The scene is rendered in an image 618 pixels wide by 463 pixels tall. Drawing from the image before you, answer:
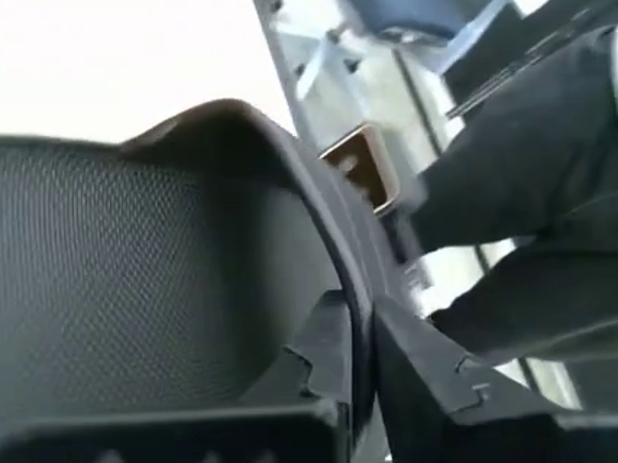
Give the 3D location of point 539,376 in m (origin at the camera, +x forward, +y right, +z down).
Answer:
(1.941, 0.968, 0.611)

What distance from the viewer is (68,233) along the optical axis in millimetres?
143

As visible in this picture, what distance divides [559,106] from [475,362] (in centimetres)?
64.2

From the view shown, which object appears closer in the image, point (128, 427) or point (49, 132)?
point (128, 427)

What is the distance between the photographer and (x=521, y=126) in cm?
64.0

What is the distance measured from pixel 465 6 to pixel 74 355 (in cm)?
157.2

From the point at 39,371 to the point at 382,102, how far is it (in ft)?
6.380

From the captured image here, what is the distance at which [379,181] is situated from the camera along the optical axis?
8.79 inches

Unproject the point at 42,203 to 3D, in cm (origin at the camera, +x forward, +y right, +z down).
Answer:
(14.1, -8.0, -0.8)

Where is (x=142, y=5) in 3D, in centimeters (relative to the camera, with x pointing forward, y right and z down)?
(24.3, -8.7, -11.8)

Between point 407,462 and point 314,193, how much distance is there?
0.172 feet

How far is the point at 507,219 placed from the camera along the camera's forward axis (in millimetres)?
688

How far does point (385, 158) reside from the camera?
0.223m

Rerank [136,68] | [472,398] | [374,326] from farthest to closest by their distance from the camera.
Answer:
[136,68]
[374,326]
[472,398]

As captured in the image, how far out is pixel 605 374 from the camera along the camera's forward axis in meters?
1.877

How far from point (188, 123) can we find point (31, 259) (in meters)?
0.061

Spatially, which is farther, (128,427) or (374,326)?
(374,326)

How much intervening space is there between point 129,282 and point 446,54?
4.694ft

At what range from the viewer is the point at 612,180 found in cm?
58.8

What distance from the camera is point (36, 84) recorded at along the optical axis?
0.623ft

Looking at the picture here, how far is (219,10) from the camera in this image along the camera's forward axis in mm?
279

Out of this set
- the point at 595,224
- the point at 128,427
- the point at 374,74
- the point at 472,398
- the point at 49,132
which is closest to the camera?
the point at 128,427

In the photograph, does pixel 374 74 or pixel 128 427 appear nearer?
pixel 128 427
